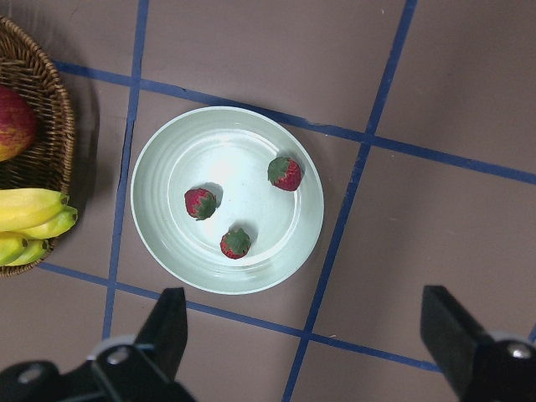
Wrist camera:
Question: Please tell me the depth of the basket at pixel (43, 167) as seen from the camera. Give it in centimeters. Return JSON.
Answer: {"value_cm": 41.8}

Question: how far left-right is the basket relative to the hand
Give it in centimeters. Return JSON. Use signs: + is right.
Answer: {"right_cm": -26.4}

Question: Report the distance the plate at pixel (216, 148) lies ahead of the fingertips along the gripper's heading. Give it in centimeters. Return JSON.
Answer: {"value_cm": 24.8}

Question: What 3D move, in the hand's own frame, puts the fingertips on the strawberry at pixel (283, 169) in centimeters? Return JSON. Positive means right and up and forward.
Answer: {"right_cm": -0.8, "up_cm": 2.3, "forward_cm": 21.9}

Question: In this wrist-cam shot, is the plate right of the fingers? Return JSON.
Answer: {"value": false}

